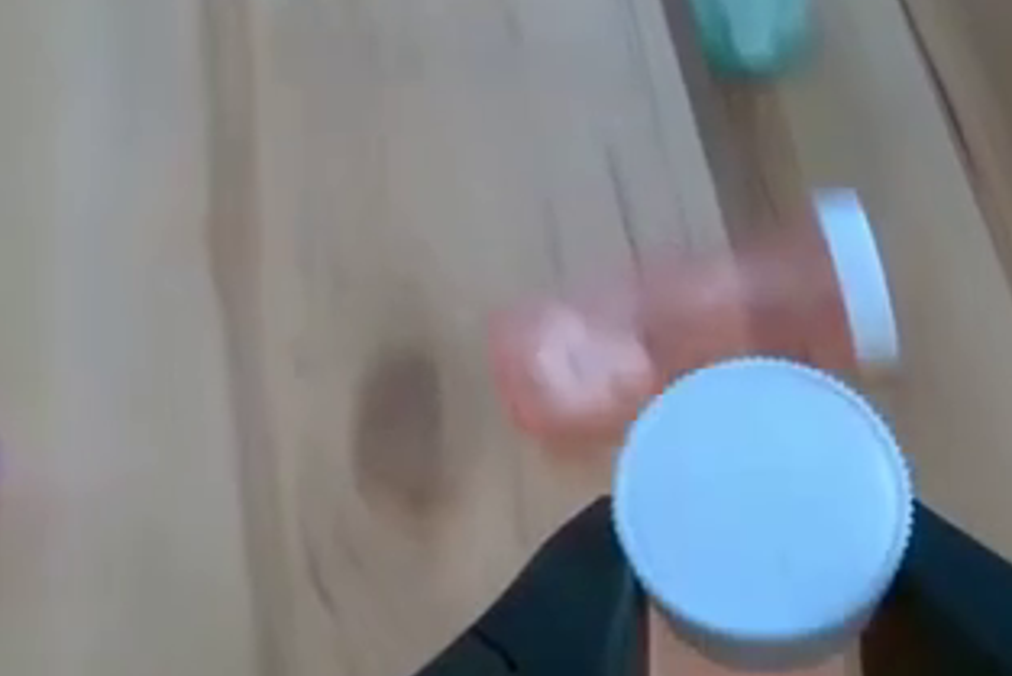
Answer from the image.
> Switching sharp focus from the white cap at column 761, row 473 to the pink bottle at column 784, row 295, should the focus distance move nearer or farther?
farther
> Which is safer from a crop that removes the top part of the photo, the white cap at column 761, row 473 or the pink bottle at column 784, row 295?
the white cap
> Trimming the image upward from its lower edge, which of the pink bottle at column 784, row 295 or the white cap at column 761, row 473 is the last to be trimmed off?
the pink bottle
> Rebuilding this photo as paper cutout layers, should the white cap at column 761, row 473 be placed in front of the pink bottle at column 784, row 295?
yes
